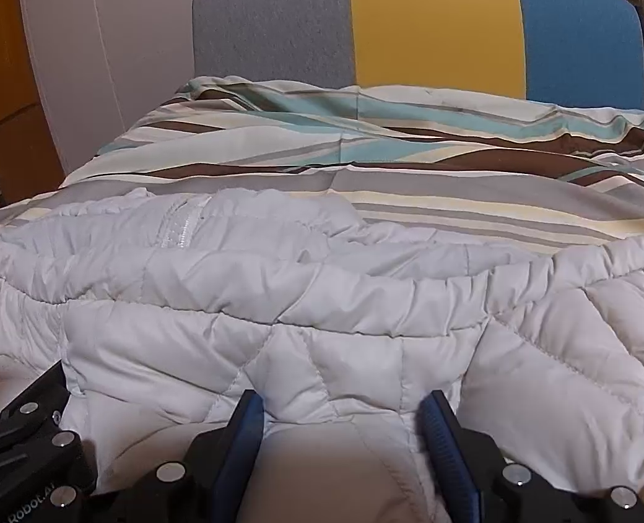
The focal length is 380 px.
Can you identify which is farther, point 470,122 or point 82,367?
point 470,122

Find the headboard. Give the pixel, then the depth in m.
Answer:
(422, 19), 0.684 m

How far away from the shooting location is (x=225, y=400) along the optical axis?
0.363 ft

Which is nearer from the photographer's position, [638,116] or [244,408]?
[244,408]

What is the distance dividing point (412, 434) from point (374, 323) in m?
0.035

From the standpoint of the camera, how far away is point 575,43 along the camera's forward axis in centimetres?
63.7

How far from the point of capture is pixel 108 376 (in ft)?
0.365

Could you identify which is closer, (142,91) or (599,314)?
(599,314)

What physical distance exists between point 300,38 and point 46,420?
84.6cm

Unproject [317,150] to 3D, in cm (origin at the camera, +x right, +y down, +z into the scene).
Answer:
(-0.5, -12.5, 41.6)

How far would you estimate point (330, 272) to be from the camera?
4.55 inches

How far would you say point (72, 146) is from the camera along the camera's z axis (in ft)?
4.417

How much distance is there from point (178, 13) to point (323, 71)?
0.666 meters

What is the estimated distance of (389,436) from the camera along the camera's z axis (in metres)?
0.098

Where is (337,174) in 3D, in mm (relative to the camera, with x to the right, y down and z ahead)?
(12, -71, 309)

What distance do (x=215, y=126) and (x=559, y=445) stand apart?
63.7cm

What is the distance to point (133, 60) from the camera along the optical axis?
110.6 cm

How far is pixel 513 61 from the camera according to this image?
0.685m
